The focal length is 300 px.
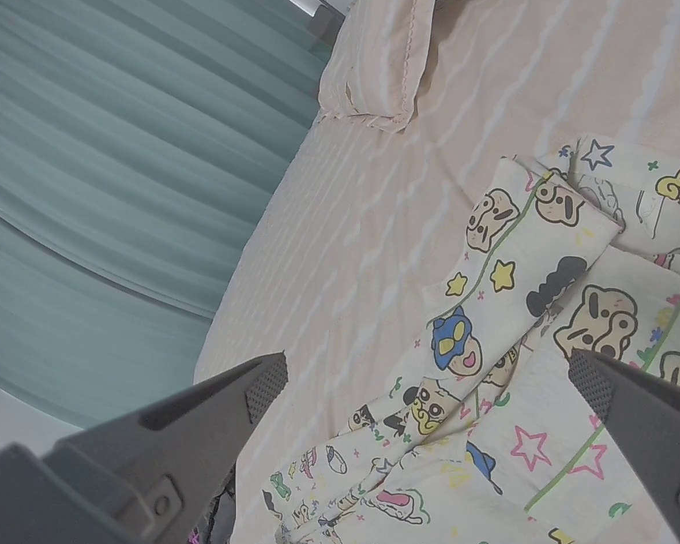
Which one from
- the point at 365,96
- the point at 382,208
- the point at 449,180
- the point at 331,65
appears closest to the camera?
the point at 449,180

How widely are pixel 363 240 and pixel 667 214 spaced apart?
360 millimetres

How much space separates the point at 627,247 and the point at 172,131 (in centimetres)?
173.3

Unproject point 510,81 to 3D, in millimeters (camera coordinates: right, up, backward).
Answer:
(187, 214, -255)

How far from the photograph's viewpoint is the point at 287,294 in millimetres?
656

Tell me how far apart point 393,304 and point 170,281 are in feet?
5.66

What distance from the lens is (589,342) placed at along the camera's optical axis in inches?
5.02

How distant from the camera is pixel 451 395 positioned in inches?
7.71

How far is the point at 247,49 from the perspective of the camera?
125.5cm

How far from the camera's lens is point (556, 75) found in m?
0.20

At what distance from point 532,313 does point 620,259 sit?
0.205 feet

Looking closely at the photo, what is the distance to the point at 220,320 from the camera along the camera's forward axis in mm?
1406

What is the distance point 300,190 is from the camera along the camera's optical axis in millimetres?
885

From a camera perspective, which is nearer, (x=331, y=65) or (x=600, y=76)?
(x=600, y=76)

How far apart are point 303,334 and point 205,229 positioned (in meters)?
1.33

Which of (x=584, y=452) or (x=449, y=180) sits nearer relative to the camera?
(x=584, y=452)

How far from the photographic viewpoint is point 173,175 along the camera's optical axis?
1.46 meters

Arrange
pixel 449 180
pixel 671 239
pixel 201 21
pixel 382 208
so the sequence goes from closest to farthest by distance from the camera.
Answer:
pixel 671 239 → pixel 449 180 → pixel 382 208 → pixel 201 21

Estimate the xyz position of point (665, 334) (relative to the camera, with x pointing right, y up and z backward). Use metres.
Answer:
(0.147, -0.040, -0.088)

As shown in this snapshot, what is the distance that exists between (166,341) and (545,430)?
2125mm

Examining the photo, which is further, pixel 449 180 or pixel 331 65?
pixel 331 65

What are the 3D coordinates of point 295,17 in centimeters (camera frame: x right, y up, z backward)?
(-31.2, 126.4, -121.9)

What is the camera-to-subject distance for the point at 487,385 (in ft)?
0.61
